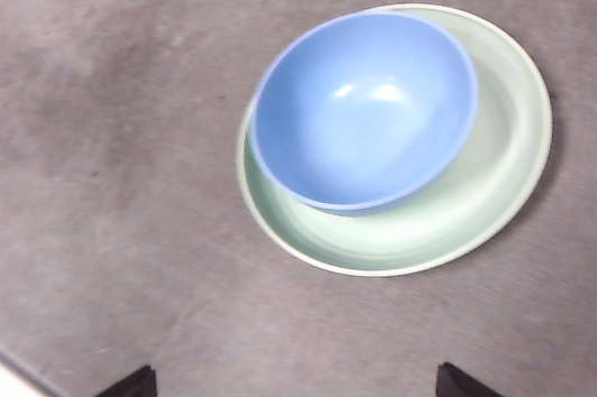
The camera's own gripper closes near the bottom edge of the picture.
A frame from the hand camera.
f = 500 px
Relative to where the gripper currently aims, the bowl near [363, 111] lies 2 inches right and 2 inches up.
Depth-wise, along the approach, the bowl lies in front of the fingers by 11 inches.
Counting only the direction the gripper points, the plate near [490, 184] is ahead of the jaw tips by 9 inches.
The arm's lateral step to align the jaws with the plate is 5 inches right.
